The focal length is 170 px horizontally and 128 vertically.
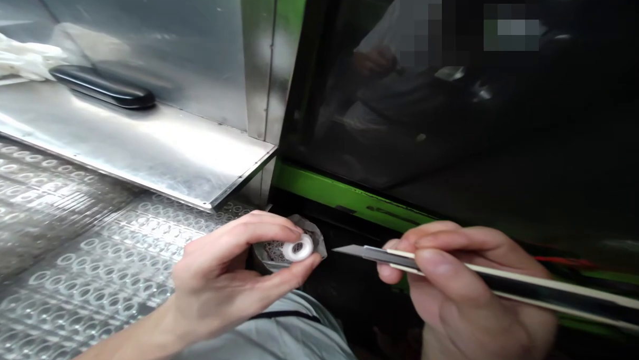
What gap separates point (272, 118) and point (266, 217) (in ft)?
0.56

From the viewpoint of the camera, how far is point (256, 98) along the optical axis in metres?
0.20

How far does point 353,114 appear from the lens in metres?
0.68

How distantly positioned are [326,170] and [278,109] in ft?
1.05

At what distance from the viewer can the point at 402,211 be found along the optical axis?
1.882 ft

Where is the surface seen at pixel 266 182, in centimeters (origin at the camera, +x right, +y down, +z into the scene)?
(-12.5, 0.7, 38.3)

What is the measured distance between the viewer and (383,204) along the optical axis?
57.0 cm

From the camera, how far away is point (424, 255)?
101 mm

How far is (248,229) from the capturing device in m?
0.11

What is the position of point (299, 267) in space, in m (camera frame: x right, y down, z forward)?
(-0.016, 0.090, 0.128)

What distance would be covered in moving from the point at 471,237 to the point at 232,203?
580mm

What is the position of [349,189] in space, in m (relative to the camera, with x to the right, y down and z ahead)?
(0.095, 0.039, 0.542)

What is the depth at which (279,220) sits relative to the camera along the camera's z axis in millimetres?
137

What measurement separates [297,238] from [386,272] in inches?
2.63

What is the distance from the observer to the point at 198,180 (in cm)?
18.4

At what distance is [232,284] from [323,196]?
53.5 cm

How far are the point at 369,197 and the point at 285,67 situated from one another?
0.49 metres

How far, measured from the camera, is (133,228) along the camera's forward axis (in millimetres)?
416
